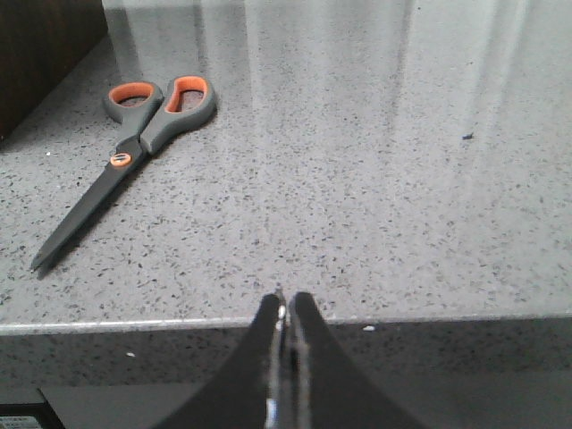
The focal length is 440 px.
| farther from lens, point (537, 371) or point (476, 73) | Point (476, 73). |
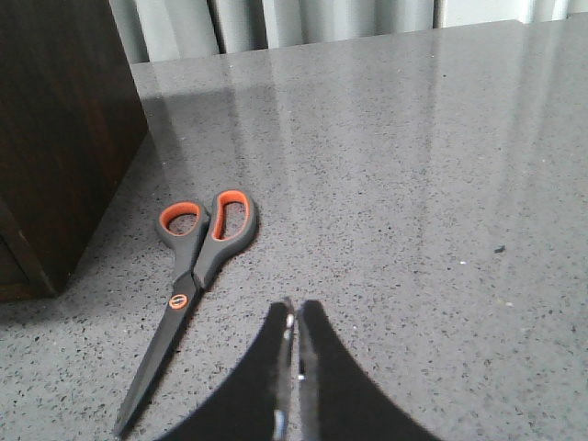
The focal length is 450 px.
| farther from lens, point (209, 344) or point (349, 199) | Point (349, 199). |
